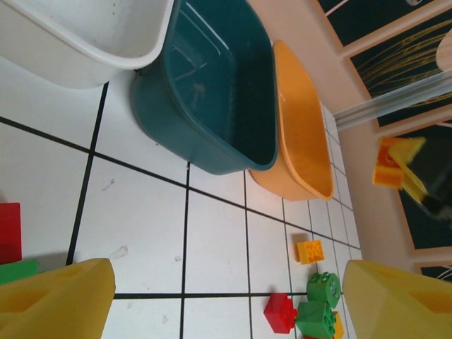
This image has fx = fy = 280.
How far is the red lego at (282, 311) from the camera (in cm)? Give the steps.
Real size ~ 3.5 cm
Edge pixels: (268, 320), (293, 306)
Size in pixels = sqrt((293 - 268)**2 + (320 - 306)**2) = 29 px
Distance = focal length * real size / size in pixels = 280 * 3.5 / 29 = 33.8 cm
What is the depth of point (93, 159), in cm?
21.1
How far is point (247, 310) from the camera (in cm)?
30.1
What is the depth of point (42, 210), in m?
0.17
